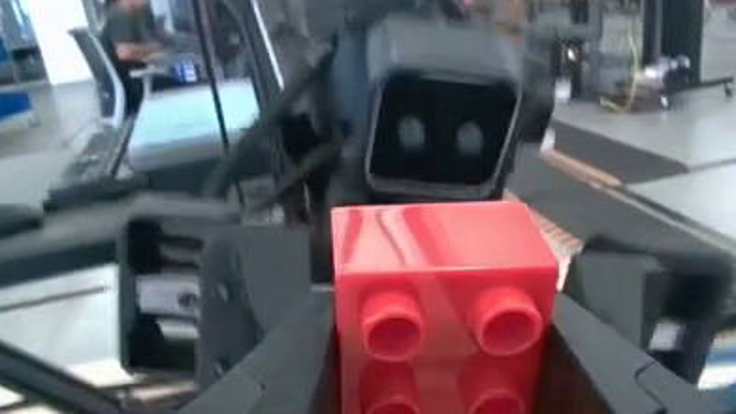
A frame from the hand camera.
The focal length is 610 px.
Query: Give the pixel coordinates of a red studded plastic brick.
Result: 443,366
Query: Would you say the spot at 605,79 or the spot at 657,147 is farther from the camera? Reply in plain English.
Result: The more distant is the spot at 605,79.
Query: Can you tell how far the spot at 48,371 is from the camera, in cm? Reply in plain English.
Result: 41 cm, roughly.
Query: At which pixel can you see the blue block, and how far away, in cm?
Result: I don't see the blue block anywhere in the frame.
